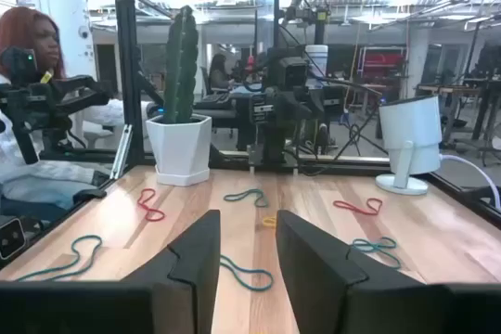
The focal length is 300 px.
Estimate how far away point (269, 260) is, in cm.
41.1
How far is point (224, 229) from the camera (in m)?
0.489
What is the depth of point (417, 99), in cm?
58.6
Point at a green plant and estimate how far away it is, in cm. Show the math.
Position in the image: (183, 40)
Endpoints: (166, 64), (196, 65)
Span in the image = √((196 − 166)² + (65 − 64)²) = 30 px
Actual span ≈ 6.2 cm
Distance = focal length × actual span / span in the image = 300 × 6.2 / 30 = 62.0 cm
